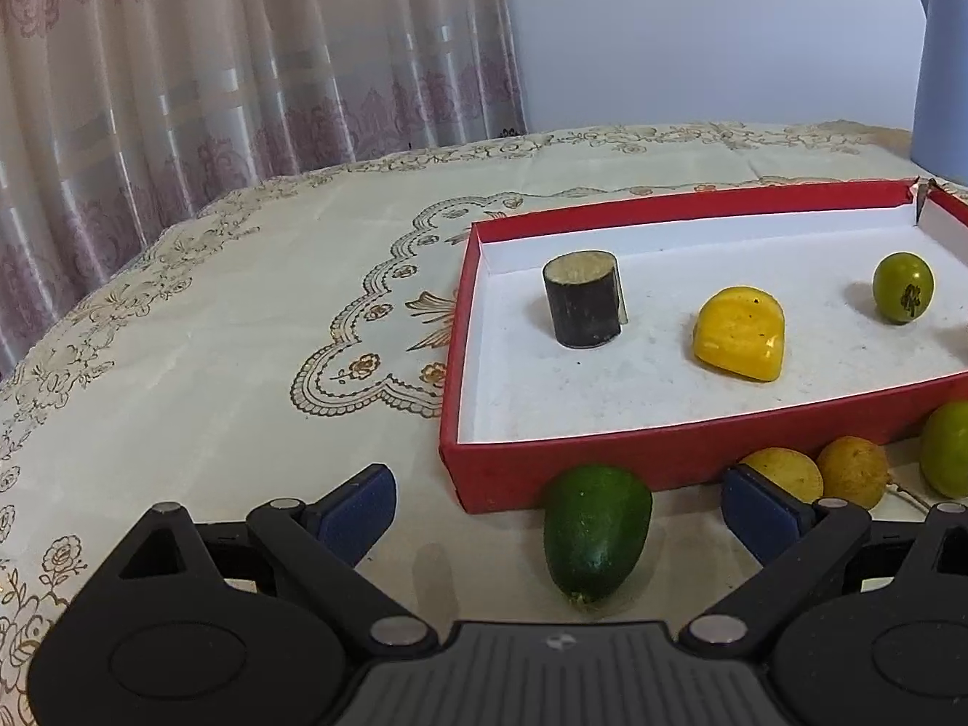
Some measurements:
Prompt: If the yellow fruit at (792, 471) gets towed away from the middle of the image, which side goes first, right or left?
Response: right

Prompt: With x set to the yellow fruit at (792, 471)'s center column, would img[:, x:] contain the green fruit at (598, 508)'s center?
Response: no

